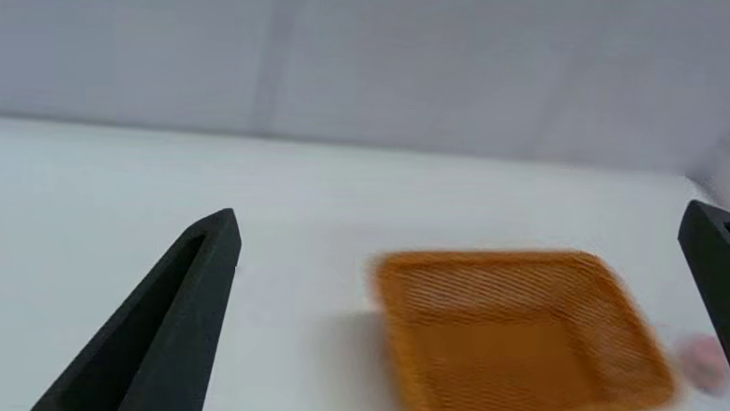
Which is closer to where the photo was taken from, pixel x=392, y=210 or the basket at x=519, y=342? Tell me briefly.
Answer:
That's the basket at x=519, y=342.
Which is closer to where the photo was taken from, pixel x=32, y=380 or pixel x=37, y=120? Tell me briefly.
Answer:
That's pixel x=32, y=380.
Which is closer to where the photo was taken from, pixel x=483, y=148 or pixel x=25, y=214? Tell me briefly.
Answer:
That's pixel x=25, y=214.
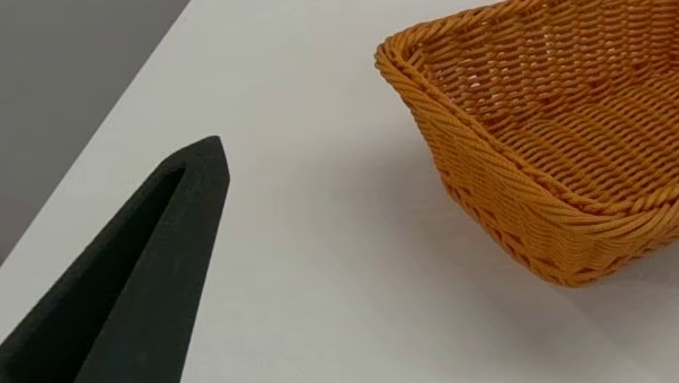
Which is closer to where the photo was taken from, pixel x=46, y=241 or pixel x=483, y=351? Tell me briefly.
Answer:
That's pixel x=483, y=351.
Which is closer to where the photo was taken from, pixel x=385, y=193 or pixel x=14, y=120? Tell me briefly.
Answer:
That's pixel x=385, y=193.
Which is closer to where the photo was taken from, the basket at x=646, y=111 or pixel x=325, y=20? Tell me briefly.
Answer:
That's the basket at x=646, y=111.
